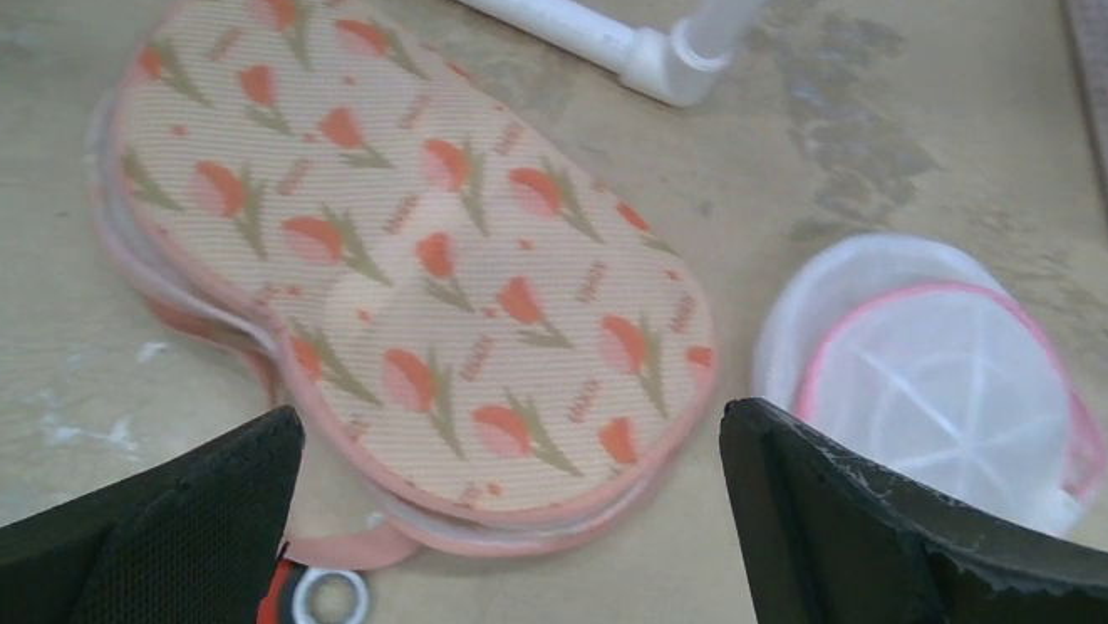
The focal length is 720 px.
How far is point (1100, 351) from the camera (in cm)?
42.6
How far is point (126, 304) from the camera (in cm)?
32.8
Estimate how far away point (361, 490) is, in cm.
32.5
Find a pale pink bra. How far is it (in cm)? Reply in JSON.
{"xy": [354, 228], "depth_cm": 31.9}
